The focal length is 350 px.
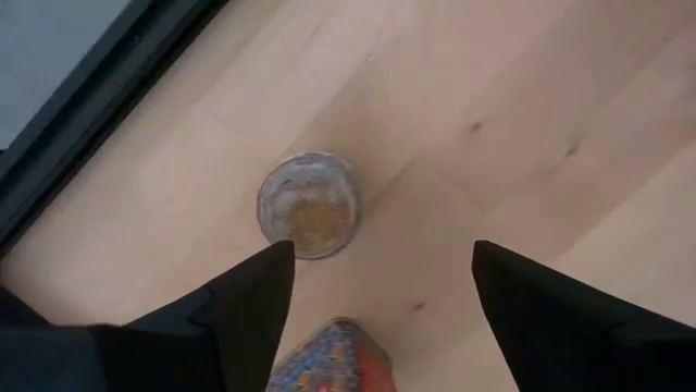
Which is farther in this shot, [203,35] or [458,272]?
[458,272]

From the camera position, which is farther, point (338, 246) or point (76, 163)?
point (76, 163)

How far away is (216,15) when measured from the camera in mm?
158

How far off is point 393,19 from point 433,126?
0.053 metres

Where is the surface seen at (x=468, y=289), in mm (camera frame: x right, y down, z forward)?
(62, 47, 186)

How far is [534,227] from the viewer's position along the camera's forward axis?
0.181 meters

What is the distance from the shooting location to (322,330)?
0.614 feet

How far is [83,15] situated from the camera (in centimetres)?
15.1

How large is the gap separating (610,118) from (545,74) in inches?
1.59

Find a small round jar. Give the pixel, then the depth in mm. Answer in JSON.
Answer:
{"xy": [308, 204], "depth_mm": 119}

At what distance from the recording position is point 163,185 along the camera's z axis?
171 mm

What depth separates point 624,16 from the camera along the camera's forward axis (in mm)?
163

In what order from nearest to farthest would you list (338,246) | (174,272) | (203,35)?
(338,246)
(203,35)
(174,272)

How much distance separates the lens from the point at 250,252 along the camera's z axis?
7.04 inches

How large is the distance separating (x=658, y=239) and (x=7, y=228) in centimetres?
32.4

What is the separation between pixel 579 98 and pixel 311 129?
131mm

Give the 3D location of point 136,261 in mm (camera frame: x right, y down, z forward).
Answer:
(-109, 32, 178)

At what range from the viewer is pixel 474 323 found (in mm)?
190

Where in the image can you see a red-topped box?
[331,359]
